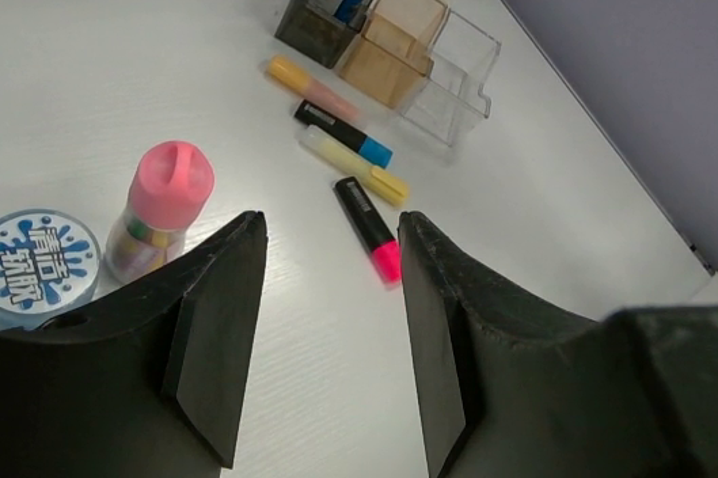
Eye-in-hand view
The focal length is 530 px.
Can the hand, opened 1 inch, get around the pink cap near (174,181)?

No.

Tell me how far into the scene the yellow marker near (394,189) sits, measured from the camera. [inches] Roughly is fine. Spell it out.

Twenty inches.

Does the pink-black marker near (382,246) or the pink cap near (174,181) sit farther from the camera?

The pink-black marker.

